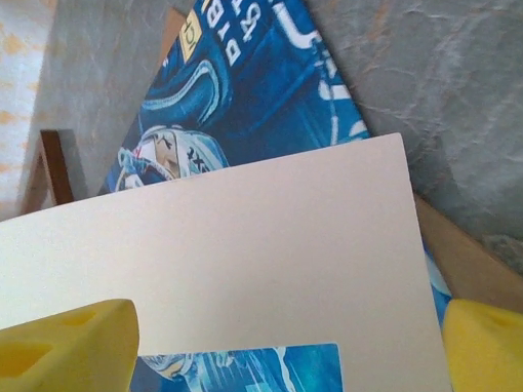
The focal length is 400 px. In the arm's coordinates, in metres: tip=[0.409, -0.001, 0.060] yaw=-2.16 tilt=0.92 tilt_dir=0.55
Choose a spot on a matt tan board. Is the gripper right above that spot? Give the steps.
Matt tan board: pixel (295, 248)
Spot straight below the gripper: (374, 284)
Error right in the image: about -0.026 m
Error up in the image: about 0.006 m
Image right, in the arm's axes = (cos(yaw), sin(yaw)) = (cos(-2.16), sin(-2.16)) = (-0.556, -0.831)
Image up, in the arm's axes = (-sin(yaw), cos(yaw)) = (0.831, -0.556)
Move = error right * image right + error up * image up = -0.026 * (-0.556, -0.831) + 0.006 * (0.831, -0.556) = (0.019, 0.018) m
Goal = tip + move = (0.409, -0.001) + (0.019, 0.018) = (0.428, 0.017) m
Length of the move = sqrt(0.019^2 + 0.018^2) = 0.026 m
Lined up (within 0.02 m)? 0.026 >= 0.02, so no
